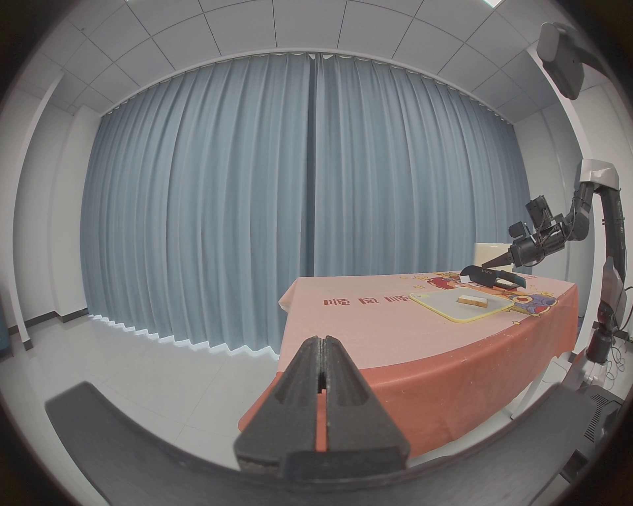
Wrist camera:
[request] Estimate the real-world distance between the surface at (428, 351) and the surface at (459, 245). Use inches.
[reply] 64 inches.
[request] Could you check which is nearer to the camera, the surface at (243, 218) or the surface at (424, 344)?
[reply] The surface at (424, 344).
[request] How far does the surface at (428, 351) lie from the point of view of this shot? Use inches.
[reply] 8 inches.
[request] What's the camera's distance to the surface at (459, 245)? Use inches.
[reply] 51 inches.
